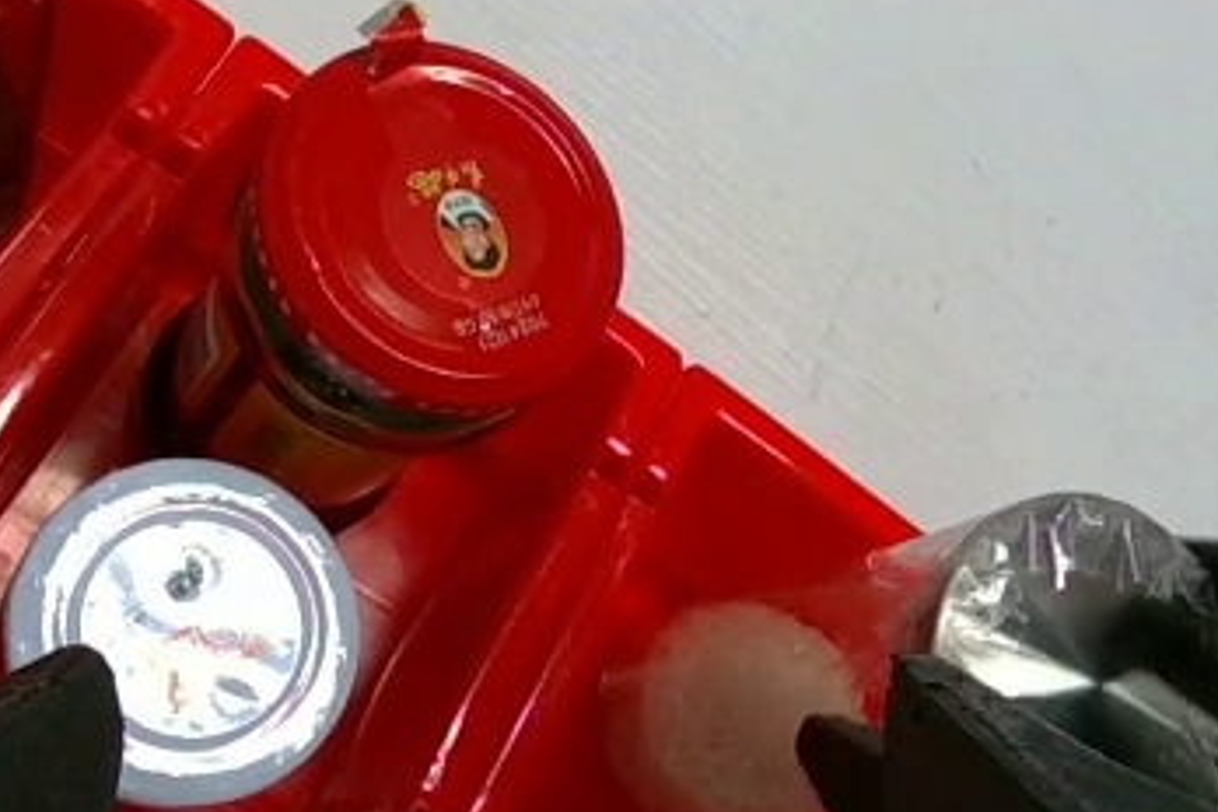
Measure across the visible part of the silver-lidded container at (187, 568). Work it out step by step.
Physical size ~ 6.0 cm
Edges: (80, 496), (306, 758)
Size in pixels = sqrt((306 - 80)**2 + (758 - 496)**2) = 346 px
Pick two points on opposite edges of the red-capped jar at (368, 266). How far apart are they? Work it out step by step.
Physical size ~ 6.1 cm
Edges: (244, 205), (577, 369)
Size in pixels = sqrt((577 - 244)**2 + (369 - 205)**2) = 371 px
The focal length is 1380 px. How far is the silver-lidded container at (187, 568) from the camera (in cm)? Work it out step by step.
Distance from the camera = focal length * physical size / size in pixels = 1380 * 6.0 / 346 = 23.9 cm
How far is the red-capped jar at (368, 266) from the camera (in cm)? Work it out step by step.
Distance from the camera = focal length * physical size / size in pixels = 1380 * 6.1 / 371 = 22.7 cm
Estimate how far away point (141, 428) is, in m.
0.324
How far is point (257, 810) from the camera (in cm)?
32.6
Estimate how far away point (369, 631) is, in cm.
34.5
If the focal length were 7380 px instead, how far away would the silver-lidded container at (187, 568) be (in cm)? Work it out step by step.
Distance from the camera = focal length * physical size / size in pixels = 7380 * 6.0 / 346 = 128.0 cm
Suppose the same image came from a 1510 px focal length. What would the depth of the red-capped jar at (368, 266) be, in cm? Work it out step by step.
Distance from the camera = focal length * physical size / size in pixels = 1510 * 6.1 / 371 = 24.8 cm
